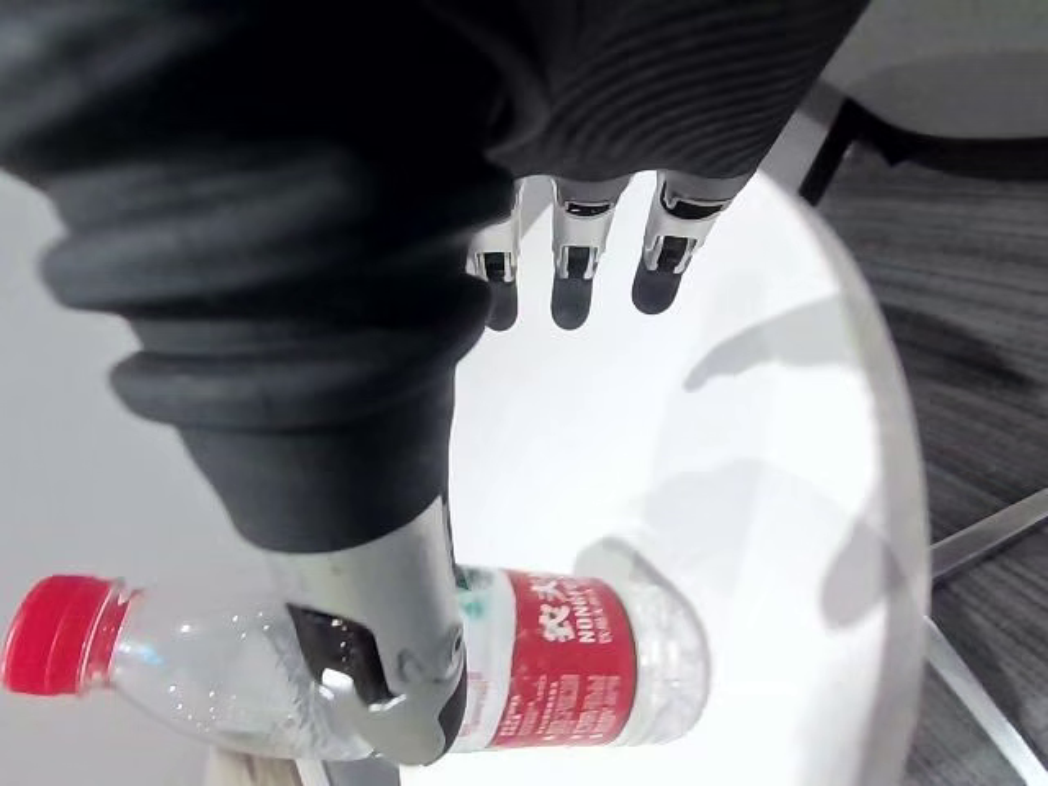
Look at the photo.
How broad is the red label, in centimetres? Digits only.
Answer:
4.1
What's the camera's distance to the red cap, in centimetres? Digits only.
Answer:
13.1
How long would a straight line from the red cap located at (63, 631) to the red label located at (573, 672) be, in centimetres? Digits only.
Answer:
14.6
